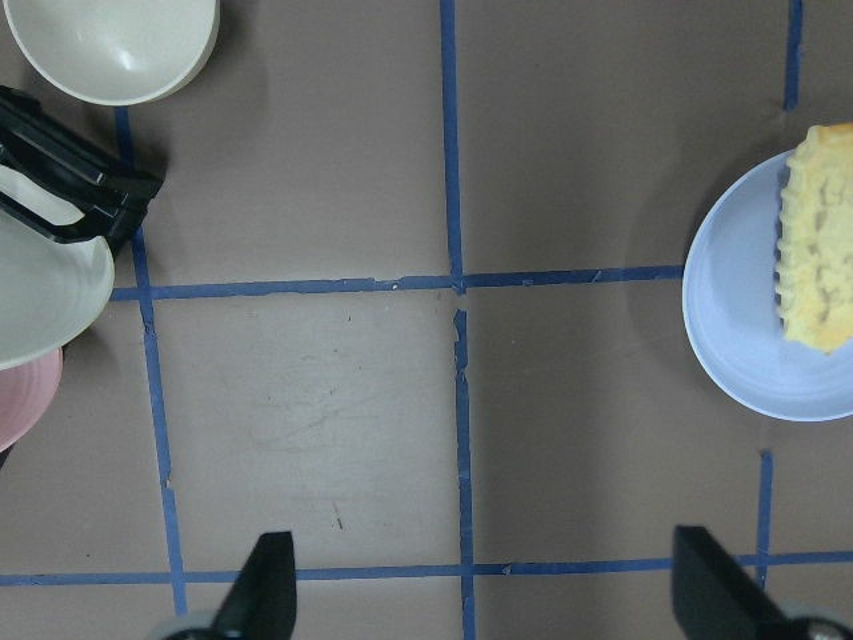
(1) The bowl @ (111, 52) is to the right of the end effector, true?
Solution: No
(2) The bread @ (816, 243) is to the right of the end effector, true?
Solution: Yes
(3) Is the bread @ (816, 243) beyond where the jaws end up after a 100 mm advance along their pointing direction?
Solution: Yes
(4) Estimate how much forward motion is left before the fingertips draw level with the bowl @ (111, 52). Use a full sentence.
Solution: The remaining forward travel before the fingers are even with the bowl @ (111, 52) is 11.9 in.
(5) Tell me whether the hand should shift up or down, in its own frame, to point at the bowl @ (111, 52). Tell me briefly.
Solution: Move up.
